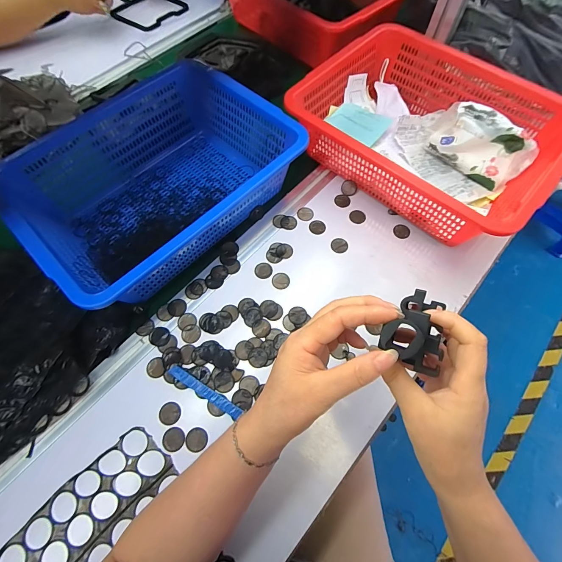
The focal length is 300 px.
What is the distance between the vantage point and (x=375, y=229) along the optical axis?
1.692 feet

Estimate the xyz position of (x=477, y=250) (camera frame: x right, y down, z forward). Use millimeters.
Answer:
(316, -49, 492)

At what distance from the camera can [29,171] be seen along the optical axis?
1.477 feet

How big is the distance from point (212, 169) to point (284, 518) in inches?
21.70

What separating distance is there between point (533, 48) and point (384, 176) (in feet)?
1.20

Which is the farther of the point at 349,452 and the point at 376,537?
the point at 376,537

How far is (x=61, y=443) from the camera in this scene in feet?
1.25

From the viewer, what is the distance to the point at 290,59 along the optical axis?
2.333 feet

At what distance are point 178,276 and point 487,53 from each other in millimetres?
657

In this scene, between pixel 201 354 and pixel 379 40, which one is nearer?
pixel 201 354

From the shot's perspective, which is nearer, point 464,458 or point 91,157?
point 464,458

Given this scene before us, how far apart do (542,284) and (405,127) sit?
1076 millimetres

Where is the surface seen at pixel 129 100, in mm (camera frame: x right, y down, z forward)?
(-254, -301, 509)

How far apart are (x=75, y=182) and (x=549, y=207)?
1580 millimetres

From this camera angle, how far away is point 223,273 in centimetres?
48.0

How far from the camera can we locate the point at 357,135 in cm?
54.1

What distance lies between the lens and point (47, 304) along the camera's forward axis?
443 millimetres

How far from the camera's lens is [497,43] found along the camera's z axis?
52.6 centimetres

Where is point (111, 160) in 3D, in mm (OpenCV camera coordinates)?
(-290, -207, 523)

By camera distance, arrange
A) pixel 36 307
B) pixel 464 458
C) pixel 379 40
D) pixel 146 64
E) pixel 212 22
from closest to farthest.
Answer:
pixel 464 458, pixel 36 307, pixel 379 40, pixel 146 64, pixel 212 22

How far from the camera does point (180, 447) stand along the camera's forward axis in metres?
0.38

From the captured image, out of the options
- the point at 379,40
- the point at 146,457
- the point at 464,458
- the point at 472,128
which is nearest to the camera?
the point at 464,458

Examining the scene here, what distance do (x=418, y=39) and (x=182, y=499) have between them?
2.507ft
